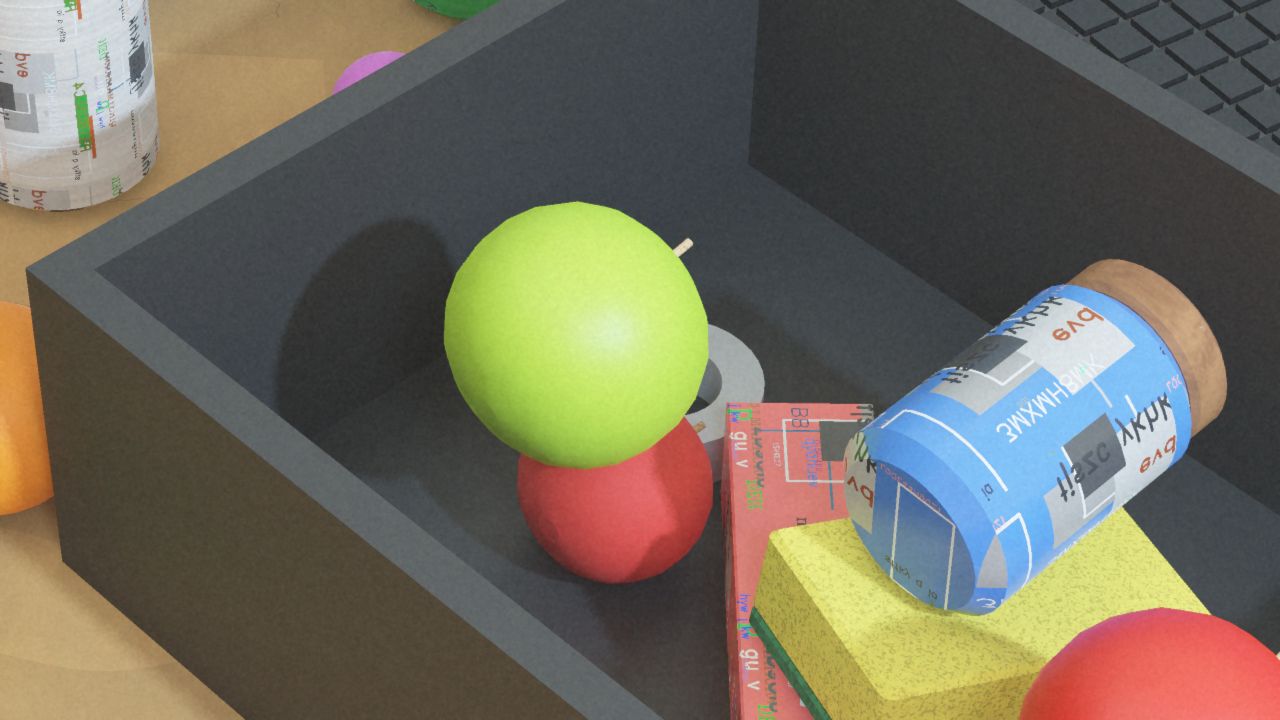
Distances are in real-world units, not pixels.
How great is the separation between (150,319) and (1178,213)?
31.3cm

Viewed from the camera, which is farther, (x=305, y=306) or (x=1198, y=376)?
(x=305, y=306)

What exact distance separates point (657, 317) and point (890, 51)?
19.0 cm

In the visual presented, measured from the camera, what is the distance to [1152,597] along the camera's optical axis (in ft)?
3.116

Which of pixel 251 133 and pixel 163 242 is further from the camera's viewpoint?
pixel 251 133

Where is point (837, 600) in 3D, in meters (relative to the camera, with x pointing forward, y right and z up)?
(0.925, 0.054, -0.066)

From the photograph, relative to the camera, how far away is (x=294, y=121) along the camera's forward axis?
100.2 cm

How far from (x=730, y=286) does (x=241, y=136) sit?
185 millimetres

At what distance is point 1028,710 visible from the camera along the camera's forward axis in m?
0.832

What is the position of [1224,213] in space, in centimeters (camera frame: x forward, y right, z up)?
(101.2, 17.4, 4.4)

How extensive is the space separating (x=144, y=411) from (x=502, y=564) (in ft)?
0.468

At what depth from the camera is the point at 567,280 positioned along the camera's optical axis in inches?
36.76

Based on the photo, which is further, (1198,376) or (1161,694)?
(1198,376)

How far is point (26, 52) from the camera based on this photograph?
1.096 meters

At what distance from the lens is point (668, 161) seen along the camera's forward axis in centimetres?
113.8

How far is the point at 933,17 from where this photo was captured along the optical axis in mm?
1066

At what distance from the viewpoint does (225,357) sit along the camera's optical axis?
1017mm
